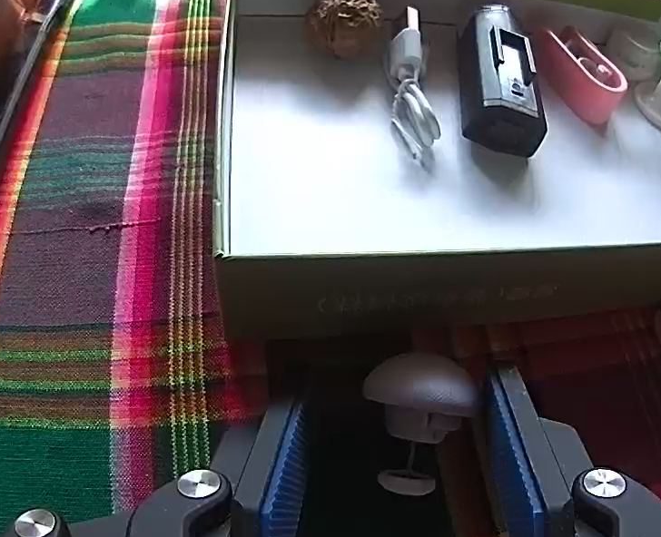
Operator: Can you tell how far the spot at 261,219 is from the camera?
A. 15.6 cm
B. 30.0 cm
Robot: A
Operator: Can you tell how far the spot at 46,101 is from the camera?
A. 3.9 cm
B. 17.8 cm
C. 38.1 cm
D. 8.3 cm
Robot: B
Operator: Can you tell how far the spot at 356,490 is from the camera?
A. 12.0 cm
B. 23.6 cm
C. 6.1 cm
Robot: A
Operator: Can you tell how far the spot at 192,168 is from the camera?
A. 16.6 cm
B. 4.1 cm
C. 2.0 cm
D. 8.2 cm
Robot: A
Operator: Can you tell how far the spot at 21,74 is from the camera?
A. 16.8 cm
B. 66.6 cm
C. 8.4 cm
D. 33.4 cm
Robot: A
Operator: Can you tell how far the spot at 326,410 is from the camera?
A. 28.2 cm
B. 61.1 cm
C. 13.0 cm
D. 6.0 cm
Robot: C
